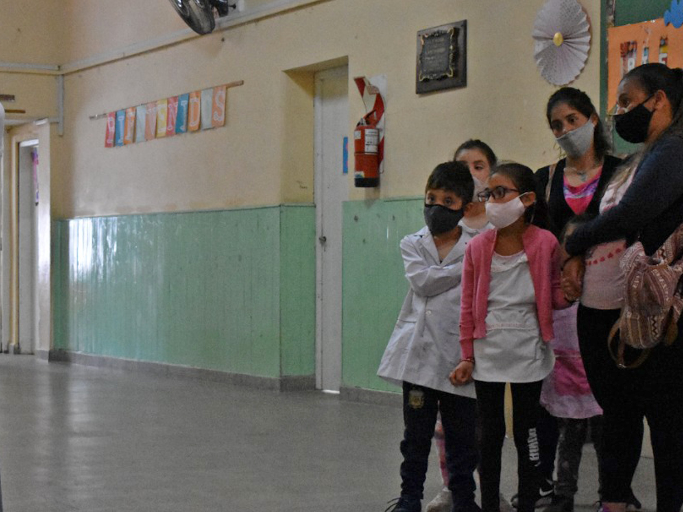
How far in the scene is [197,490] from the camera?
4.31 m

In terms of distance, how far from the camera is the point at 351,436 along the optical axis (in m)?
5.80

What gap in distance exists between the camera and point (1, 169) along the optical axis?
37.4 ft

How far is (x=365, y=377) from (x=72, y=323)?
4160 mm

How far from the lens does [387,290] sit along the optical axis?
727 cm

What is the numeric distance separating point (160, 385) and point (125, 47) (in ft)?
9.98

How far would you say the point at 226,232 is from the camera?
8.72 metres

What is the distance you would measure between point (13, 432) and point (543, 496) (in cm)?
288

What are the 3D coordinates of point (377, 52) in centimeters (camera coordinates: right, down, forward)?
(21, -119, 734)

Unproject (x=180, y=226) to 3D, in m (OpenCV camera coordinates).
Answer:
(-1.20, -0.22, 9.21)

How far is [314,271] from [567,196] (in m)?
4.68

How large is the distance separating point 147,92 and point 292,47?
6.68 ft

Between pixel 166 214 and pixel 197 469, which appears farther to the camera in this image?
pixel 166 214

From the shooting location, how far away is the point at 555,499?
3922 millimetres

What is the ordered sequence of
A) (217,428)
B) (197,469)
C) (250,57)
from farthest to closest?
1. (250,57)
2. (217,428)
3. (197,469)

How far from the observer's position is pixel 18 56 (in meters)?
10.8

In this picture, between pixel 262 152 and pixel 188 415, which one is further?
pixel 262 152

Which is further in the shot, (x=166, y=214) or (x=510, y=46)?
(x=166, y=214)

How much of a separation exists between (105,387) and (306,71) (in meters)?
2.50

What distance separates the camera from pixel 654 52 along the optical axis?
559 cm

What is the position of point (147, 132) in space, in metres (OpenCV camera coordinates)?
(-1.51, -0.96, 9.67)

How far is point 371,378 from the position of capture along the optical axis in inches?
290

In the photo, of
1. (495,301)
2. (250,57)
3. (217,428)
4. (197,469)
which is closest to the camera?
(495,301)
